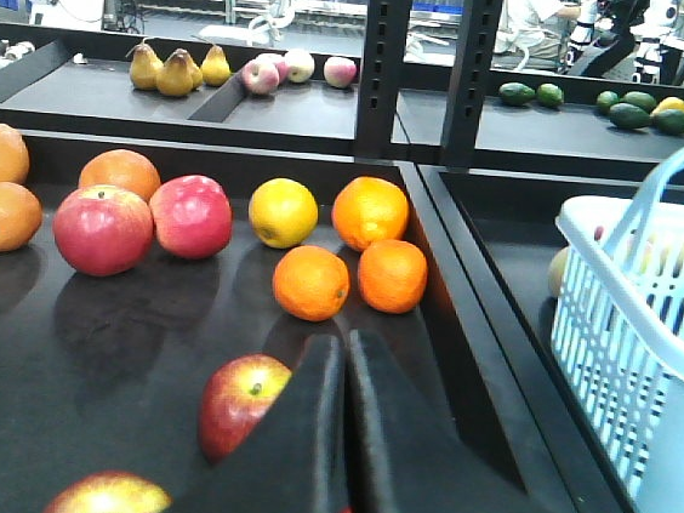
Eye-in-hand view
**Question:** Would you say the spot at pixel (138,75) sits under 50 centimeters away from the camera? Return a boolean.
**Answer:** False

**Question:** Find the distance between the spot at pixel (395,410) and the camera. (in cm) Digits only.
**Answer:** 8.9

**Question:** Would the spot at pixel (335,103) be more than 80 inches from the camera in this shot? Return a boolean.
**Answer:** False

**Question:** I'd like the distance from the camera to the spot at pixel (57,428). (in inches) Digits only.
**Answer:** 17.7

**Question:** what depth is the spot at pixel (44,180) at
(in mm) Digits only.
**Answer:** 838

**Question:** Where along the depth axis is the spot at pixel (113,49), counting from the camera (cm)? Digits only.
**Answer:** 154.1

